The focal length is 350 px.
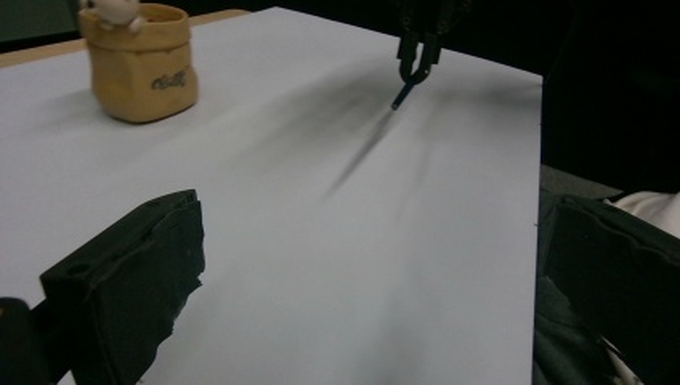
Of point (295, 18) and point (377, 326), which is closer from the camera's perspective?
point (377, 326)

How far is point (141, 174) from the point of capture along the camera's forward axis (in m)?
0.24

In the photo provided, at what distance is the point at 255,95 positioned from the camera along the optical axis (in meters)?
0.36

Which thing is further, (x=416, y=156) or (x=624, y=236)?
(x=416, y=156)

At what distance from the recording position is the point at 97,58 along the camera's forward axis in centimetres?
26.8

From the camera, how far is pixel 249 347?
159mm

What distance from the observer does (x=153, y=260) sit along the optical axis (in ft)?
0.23

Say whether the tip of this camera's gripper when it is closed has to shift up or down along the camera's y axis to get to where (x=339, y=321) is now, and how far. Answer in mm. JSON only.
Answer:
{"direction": "down", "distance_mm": 57}

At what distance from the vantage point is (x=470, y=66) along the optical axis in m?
0.54

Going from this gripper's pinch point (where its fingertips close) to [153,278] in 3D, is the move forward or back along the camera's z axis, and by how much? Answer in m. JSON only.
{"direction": "back", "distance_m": 0.043}

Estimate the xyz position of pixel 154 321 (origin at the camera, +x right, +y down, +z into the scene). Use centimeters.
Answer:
(-3.8, 2.6, 7.1)

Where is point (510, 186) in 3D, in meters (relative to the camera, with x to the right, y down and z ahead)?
(0.143, -0.005, 0.291)

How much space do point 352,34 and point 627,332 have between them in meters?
0.61

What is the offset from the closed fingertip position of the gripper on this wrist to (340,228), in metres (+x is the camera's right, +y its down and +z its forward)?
(-0.009, 0.016, 0.113)

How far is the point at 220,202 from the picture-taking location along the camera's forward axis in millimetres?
231

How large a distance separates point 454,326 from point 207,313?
0.412 ft

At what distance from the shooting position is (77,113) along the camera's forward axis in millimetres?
296

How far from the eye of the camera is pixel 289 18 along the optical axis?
62.7cm

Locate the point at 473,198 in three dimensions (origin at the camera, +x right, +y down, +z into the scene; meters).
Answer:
(0.104, 0.004, 0.271)

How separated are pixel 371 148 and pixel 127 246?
25.9 cm

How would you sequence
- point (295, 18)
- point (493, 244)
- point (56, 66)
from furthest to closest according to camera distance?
point (295, 18)
point (56, 66)
point (493, 244)

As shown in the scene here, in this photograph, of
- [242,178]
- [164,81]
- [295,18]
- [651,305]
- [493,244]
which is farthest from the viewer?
[295,18]

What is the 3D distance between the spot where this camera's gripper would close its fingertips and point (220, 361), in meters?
0.10

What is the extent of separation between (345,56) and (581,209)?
46.7cm

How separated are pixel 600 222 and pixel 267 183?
21.0cm

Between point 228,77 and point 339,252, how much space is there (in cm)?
27.5

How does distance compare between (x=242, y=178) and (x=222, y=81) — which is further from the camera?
(x=222, y=81)
